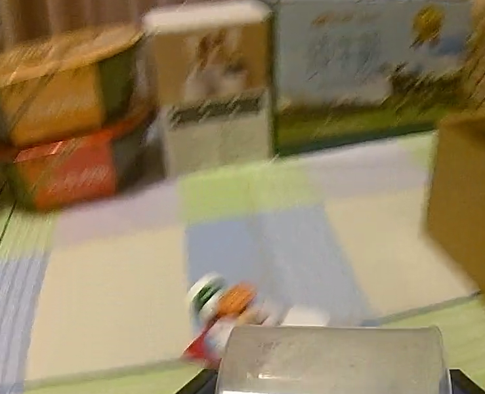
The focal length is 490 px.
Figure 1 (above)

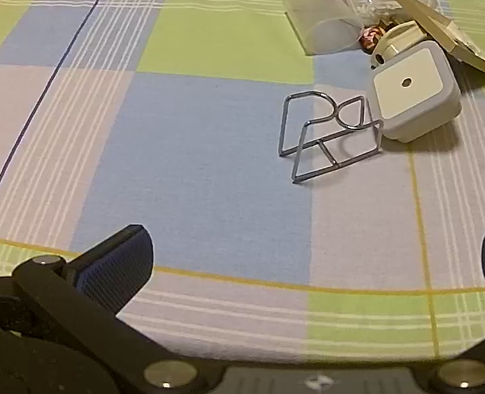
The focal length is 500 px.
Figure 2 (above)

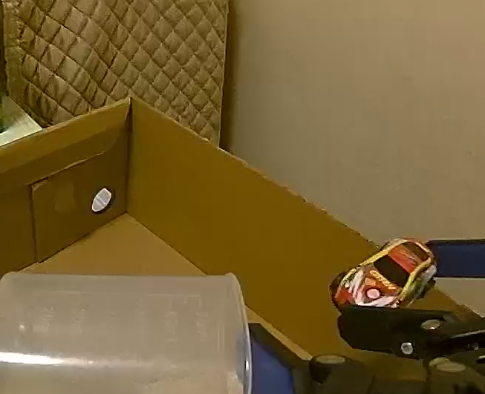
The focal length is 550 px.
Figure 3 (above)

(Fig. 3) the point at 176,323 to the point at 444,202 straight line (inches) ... 30
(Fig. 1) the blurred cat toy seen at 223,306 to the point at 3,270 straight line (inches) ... 10
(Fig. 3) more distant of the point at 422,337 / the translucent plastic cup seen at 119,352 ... point at 422,337
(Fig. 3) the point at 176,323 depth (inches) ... 5
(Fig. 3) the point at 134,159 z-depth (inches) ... 19
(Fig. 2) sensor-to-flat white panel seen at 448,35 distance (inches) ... 14
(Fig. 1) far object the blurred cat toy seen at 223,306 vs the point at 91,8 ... point at 91,8
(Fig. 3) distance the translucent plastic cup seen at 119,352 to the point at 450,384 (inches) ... 3
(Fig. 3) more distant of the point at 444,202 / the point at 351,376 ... point at 444,202
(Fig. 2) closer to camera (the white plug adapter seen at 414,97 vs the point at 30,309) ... point at 30,309
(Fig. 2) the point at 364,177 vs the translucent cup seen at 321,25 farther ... translucent cup seen at 321,25
